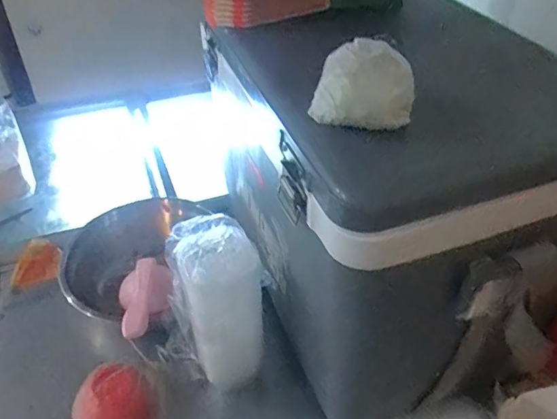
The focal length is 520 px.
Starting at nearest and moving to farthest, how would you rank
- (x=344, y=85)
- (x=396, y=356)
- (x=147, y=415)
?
(x=344, y=85) < (x=396, y=356) < (x=147, y=415)

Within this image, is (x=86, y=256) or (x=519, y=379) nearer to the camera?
(x=519, y=379)

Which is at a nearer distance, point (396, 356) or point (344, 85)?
point (344, 85)

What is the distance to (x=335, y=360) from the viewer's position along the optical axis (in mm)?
592

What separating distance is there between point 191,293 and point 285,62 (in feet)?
1.205

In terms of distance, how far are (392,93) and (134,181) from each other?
34.76 inches

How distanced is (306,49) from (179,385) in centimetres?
49.7

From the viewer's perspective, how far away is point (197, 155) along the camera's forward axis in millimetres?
1310

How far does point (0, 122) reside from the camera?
91.7 centimetres

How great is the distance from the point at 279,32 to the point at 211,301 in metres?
0.363

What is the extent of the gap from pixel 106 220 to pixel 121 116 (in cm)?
34.6

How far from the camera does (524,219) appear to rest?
0.438 meters

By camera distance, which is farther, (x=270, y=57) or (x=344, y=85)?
(x=270, y=57)

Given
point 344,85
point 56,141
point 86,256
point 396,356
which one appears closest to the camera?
point 344,85

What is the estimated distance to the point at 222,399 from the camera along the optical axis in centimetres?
69.9

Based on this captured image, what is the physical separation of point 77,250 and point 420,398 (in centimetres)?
54.0

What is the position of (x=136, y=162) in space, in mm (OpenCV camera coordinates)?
(-322, -105, 1170)

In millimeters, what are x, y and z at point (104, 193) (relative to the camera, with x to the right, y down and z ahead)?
(-381, -35, 1136)

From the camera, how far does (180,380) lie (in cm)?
70.0

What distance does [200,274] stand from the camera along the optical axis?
582 millimetres

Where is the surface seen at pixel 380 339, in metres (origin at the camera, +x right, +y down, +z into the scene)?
(0.113, 0.144, 0.571)

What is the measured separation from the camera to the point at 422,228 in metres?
0.400

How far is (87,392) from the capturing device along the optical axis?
66.7 cm
